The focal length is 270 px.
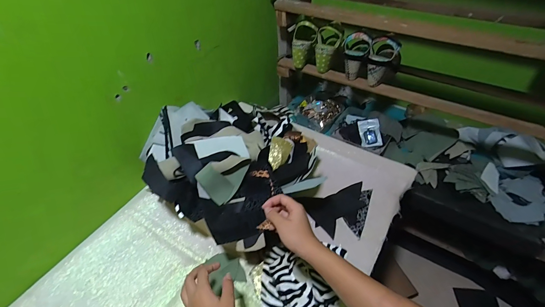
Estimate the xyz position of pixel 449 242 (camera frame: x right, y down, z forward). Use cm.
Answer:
(71.1, 35.9, 109.4)

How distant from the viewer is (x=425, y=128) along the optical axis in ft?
3.17

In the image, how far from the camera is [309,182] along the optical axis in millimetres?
571

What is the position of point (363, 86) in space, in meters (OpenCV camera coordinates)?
(0.286, -0.209, 0.853)

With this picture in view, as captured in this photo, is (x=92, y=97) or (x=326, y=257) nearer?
(x=326, y=257)

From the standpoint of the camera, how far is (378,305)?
359 millimetres

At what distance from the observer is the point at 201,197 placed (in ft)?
1.88

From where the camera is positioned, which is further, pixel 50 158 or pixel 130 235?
pixel 130 235

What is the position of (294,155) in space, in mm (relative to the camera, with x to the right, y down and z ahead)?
(54, 4, 665)

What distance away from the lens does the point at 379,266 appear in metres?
1.27

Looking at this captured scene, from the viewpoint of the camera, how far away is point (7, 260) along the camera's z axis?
0.54m

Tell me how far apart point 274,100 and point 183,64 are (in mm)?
534

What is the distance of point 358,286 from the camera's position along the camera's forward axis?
1.248ft

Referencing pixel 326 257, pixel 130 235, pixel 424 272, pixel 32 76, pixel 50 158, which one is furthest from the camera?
pixel 424 272

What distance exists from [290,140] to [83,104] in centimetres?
44.7

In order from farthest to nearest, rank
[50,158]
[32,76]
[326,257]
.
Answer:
[50,158] > [32,76] > [326,257]

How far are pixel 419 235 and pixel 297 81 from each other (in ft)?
2.89

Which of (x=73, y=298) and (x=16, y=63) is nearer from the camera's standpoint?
(x=16, y=63)

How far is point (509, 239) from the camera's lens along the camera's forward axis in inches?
29.64

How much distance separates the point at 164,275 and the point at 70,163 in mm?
316

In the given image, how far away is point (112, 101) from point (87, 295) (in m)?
0.41

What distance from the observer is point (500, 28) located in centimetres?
60.2

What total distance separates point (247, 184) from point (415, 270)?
1.08m
